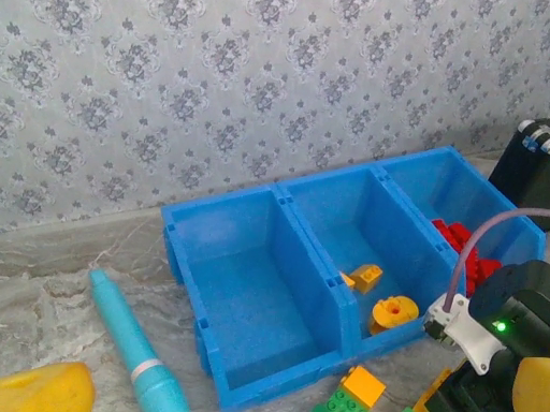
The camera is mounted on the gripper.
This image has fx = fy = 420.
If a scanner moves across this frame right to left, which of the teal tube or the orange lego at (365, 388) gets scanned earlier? the orange lego
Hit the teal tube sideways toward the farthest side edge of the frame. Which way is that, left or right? right
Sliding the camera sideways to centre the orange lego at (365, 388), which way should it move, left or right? right
